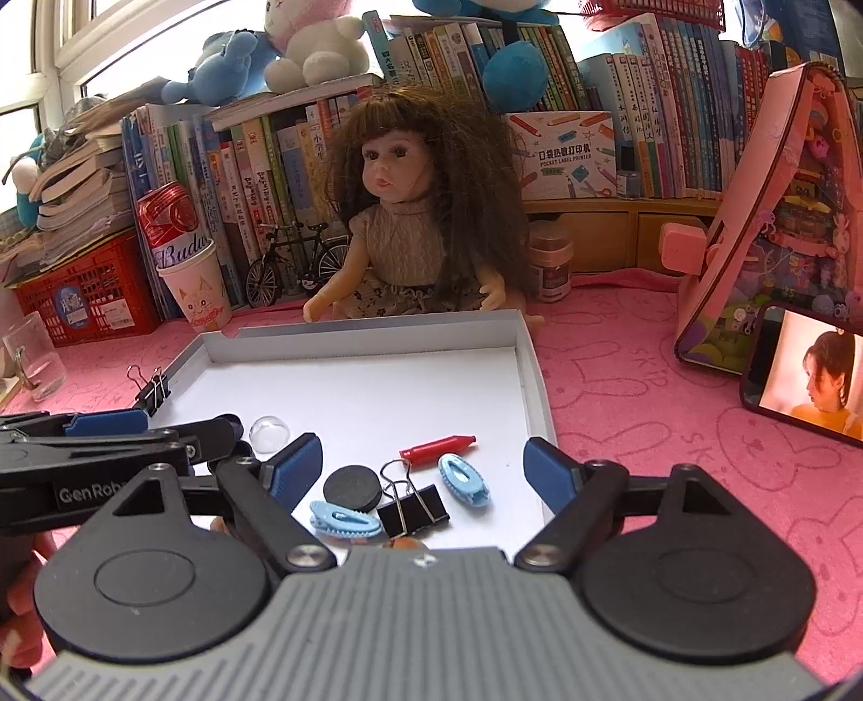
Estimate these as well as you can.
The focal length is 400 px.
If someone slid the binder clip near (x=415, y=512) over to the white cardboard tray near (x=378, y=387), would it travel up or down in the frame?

Up

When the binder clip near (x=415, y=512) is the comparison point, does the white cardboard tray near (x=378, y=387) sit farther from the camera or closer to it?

Farther

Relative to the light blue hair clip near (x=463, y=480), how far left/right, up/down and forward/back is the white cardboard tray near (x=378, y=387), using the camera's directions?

5.5 cm to the left, 4.0 cm up, 9.0 cm forward

